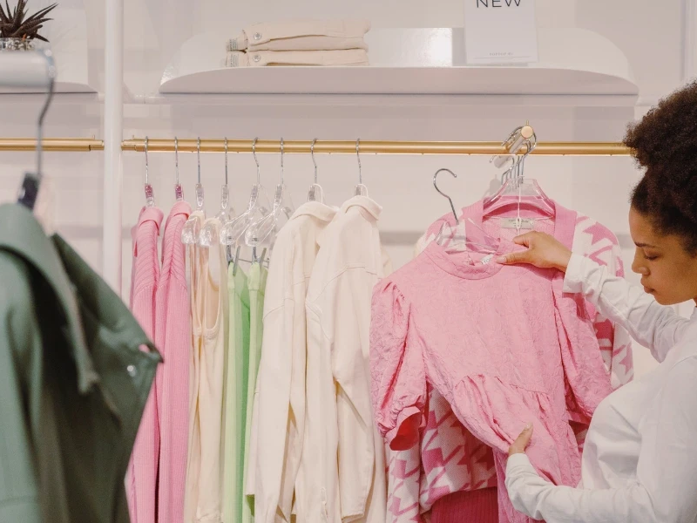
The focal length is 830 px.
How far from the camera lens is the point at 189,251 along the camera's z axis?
1.92 m

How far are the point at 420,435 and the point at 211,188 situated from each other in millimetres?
1188

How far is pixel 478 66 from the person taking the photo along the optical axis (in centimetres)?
224

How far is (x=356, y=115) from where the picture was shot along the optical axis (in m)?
2.67

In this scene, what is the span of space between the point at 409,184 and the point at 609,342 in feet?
3.20

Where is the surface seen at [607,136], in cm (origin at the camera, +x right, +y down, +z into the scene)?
(83, -40, 271)

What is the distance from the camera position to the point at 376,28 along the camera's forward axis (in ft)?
8.22

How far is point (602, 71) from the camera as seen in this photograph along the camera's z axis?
93.5 inches

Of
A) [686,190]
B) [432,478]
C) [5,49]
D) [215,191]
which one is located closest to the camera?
[686,190]

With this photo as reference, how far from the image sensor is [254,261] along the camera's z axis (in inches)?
78.5

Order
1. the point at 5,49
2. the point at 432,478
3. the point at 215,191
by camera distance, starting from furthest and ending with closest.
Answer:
1. the point at 215,191
2. the point at 5,49
3. the point at 432,478

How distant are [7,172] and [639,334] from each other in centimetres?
202

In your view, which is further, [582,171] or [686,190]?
[582,171]

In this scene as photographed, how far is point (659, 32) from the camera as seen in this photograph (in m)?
2.74

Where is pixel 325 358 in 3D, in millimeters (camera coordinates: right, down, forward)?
(-53, 218, 1864)

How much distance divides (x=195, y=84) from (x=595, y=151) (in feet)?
3.64

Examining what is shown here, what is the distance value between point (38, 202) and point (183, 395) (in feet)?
3.33

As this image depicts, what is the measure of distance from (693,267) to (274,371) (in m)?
0.88

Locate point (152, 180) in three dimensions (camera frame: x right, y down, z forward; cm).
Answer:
(-63, -26, 265)

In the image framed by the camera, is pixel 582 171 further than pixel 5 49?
Yes

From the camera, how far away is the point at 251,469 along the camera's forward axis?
6.06 feet

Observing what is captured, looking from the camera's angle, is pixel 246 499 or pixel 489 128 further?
pixel 489 128

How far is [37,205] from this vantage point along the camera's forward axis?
87 cm
